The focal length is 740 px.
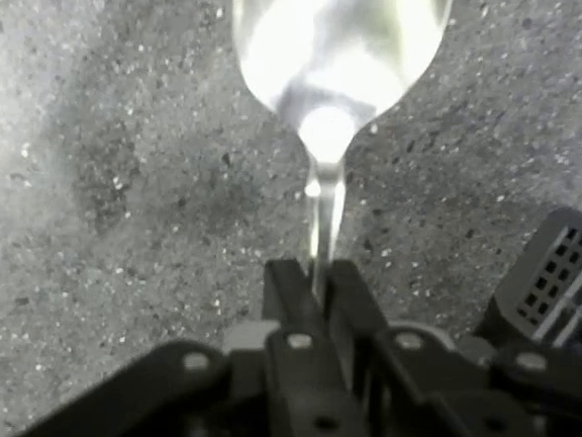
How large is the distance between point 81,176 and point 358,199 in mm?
109

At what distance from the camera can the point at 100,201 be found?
0.925 feet

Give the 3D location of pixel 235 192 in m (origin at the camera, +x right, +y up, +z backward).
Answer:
(-0.022, 0.010, -0.292)

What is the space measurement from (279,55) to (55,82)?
14.3 cm

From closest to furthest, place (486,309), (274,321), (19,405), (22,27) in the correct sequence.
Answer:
(274,321) → (22,27) → (19,405) → (486,309)

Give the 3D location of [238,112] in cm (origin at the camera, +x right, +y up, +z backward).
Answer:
(-2.0, 4.0, -28.4)

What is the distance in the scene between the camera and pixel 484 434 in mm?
100

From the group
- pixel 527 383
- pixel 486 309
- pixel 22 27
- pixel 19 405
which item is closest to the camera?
pixel 527 383

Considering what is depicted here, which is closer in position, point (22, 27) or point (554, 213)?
point (22, 27)

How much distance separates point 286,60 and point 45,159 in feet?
0.496

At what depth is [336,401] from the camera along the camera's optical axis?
105 millimetres

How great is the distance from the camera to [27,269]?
0.929 ft

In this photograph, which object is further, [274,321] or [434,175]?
[434,175]

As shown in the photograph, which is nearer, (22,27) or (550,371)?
(550,371)

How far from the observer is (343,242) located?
30.5 centimetres

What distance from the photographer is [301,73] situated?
15.5 cm

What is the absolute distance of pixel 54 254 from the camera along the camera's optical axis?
0.931 feet

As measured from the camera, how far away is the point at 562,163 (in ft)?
1.028

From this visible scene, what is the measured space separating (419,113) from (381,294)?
75 mm

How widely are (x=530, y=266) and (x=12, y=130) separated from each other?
0.208m

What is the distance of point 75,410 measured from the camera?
10.4 cm

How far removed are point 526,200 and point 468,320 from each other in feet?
0.177

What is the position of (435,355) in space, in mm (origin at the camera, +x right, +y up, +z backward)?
(24, -23, -129)
